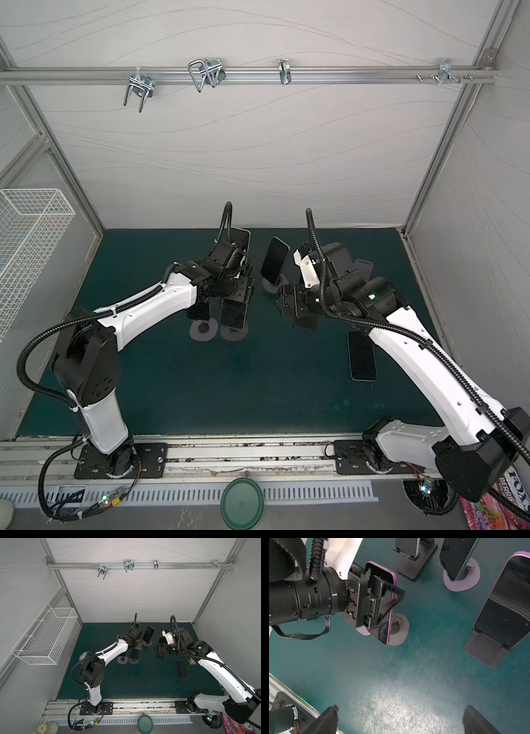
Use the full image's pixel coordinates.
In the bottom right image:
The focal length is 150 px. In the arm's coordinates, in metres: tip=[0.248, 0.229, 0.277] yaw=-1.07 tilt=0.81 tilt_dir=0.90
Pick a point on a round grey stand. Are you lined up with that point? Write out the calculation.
Round grey stand: pixel (400, 632)
Spot straight below the gripper: (443, 685)
Offset right in the picture ≈ -0.100 m
Offset up in the picture ≈ 0.123 m
Picture right, in the arm's axes = (cos(yaw), sin(yaw)) = (cos(-1.07), sin(-1.07)) = (0.480, -0.877)
Picture up, in the arm's axes = (-sin(yaw), cos(yaw)) = (0.877, 0.480)
Move = offset right · picture right + offset up · picture up = -0.100 · (0.480, -0.877) + 0.123 · (0.877, 0.480) = (0.060, 0.147) m
New position = tip + move = (0.248, 0.229) + (0.060, 0.147) = (0.308, 0.376) m
Distance to move = √(0.060² + 0.147²) = 0.159 m
Lined up (within 0.02 m)? 0.159 ≥ 0.02, so no
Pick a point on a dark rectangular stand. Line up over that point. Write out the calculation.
Dark rectangular stand: pixel (483, 651)
Spot straight below the gripper: (443, 685)
Offset right in the picture ≈ 0.085 m
Offset up in the picture ≈ 0.064 m
Picture right, in the arm's axes = (cos(yaw), sin(yaw)) = (cos(-1.07), sin(-1.07)) = (0.480, -0.877)
Picture up, in the arm's axes = (-sin(yaw), cos(yaw)) = (0.877, 0.480)
Move = offset right · picture right + offset up · picture up = 0.085 · (0.480, -0.877) + 0.064 · (0.877, 0.480) = (0.097, -0.044) m
New position = tip + move = (0.248, 0.229) + (0.097, -0.044) = (0.345, 0.185) m
Distance to move = √(0.097² + (-0.044)²) = 0.107 m
Lined up already (within 0.02 m)? 0.107 ≥ 0.02, so no
